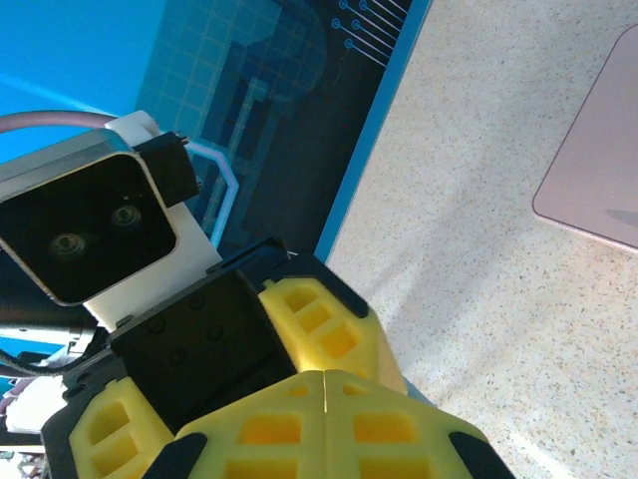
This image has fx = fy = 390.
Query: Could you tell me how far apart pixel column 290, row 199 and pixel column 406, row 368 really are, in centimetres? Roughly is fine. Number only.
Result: 41
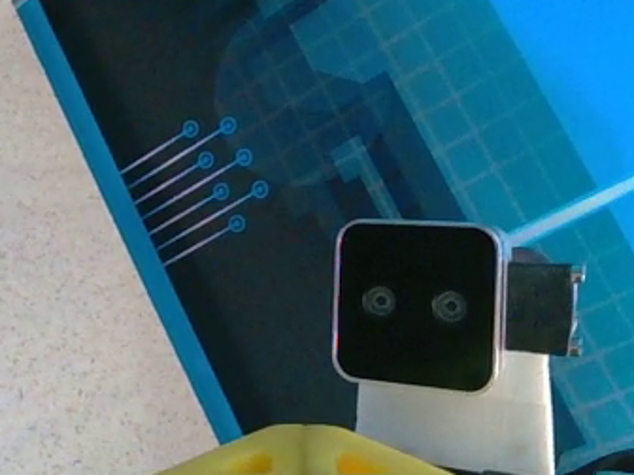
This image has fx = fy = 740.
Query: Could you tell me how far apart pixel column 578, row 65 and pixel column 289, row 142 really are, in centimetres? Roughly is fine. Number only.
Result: 27
